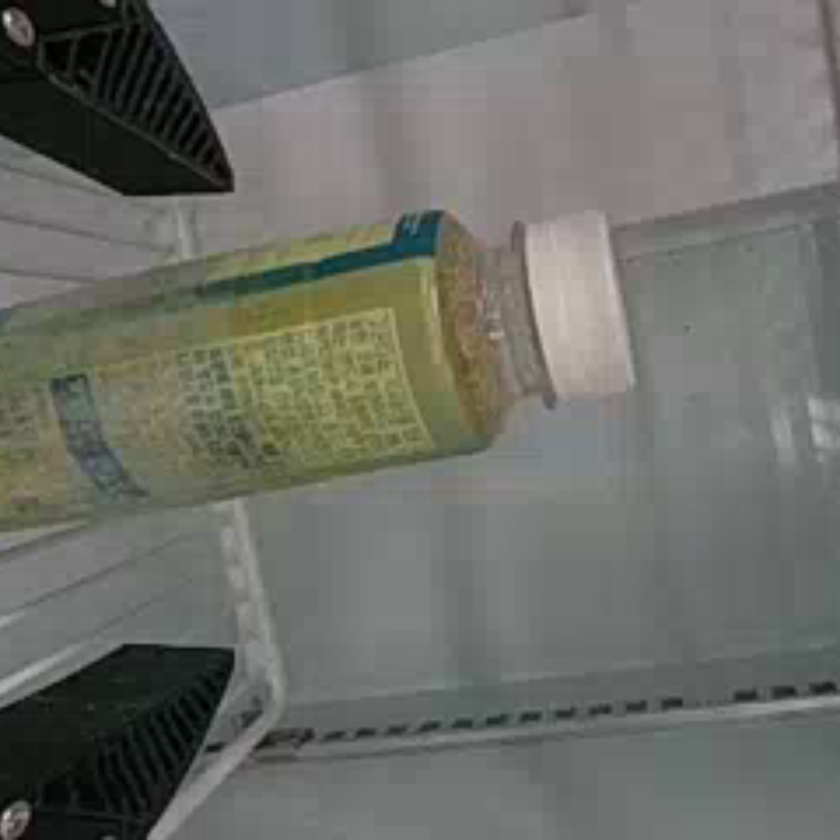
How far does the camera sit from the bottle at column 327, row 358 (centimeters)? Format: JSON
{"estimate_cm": 15.1}
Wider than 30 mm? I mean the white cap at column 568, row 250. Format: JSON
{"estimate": false}
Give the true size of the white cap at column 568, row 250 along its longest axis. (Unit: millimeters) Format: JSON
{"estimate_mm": 37}
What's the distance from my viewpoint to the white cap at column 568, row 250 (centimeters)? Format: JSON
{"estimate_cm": 15.3}
